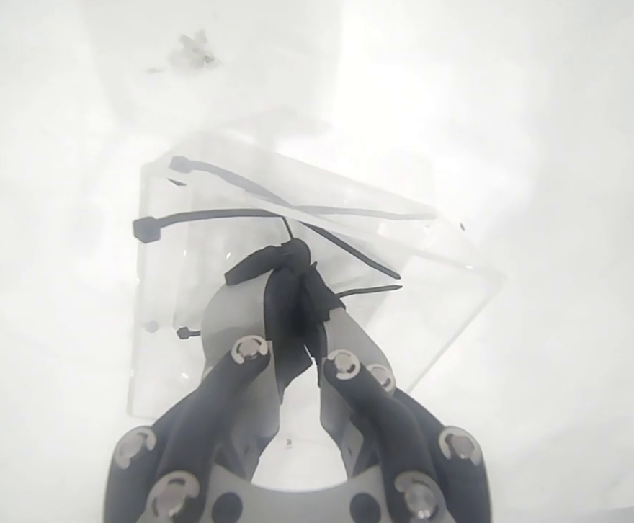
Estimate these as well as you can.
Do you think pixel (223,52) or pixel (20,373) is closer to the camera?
pixel (223,52)
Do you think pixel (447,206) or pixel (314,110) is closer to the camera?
pixel (314,110)
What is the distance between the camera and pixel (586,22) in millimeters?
99
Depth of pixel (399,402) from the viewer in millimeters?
80
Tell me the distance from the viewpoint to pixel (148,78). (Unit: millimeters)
97
